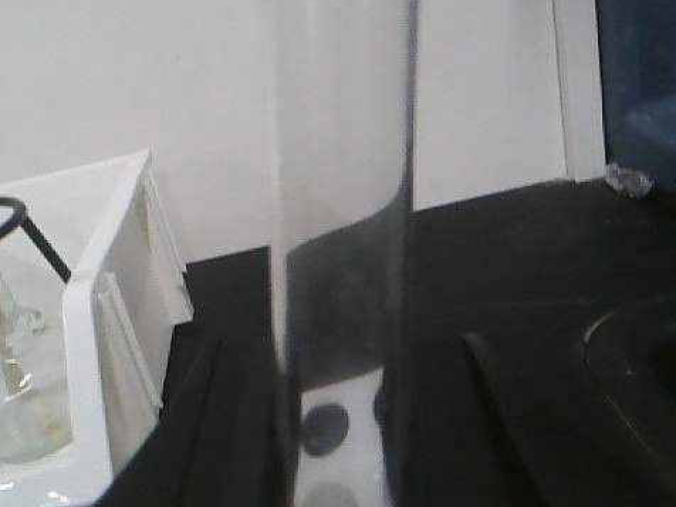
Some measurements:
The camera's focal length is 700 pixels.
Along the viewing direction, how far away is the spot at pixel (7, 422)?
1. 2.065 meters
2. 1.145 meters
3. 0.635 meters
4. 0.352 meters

4. 0.352 meters

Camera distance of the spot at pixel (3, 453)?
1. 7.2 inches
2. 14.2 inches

2. 14.2 inches

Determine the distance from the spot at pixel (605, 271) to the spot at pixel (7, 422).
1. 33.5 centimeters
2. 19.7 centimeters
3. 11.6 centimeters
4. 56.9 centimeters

1. 33.5 centimeters

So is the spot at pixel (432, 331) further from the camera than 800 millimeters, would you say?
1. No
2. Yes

1. No

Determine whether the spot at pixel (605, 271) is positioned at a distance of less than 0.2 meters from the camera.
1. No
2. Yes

1. No

